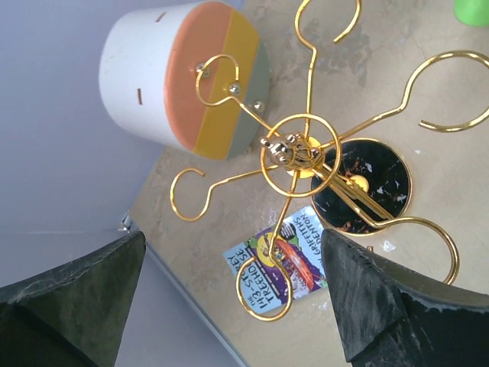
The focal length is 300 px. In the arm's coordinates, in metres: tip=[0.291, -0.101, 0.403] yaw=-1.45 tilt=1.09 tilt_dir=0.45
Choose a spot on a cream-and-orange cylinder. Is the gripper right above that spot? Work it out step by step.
Cream-and-orange cylinder: at (155, 49)
Going straight down, the gripper lands at: (367, 234)
Offset right in the image: about -0.207 m
Offset up in the image: about 0.245 m
Image right, in the arm's axes = (cos(yaw), sin(yaw)) = (cos(-1.45), sin(-1.45)) = (0.121, -0.993)
Image up, in the arm's axes = (-sin(yaw), cos(yaw)) = (0.993, 0.121)
Move = offset right * image right + offset up * image up = -0.207 * (0.121, -0.993) + 0.245 * (0.993, 0.121) = (0.218, 0.235) m
Target = tip + move = (0.291, -0.101) + (0.218, 0.235) = (0.509, 0.134) m
Length of the move = sqrt(0.218^2 + 0.235^2) = 0.321 m
Lined up (within 0.02 m)? 0.321 >= 0.02, so no
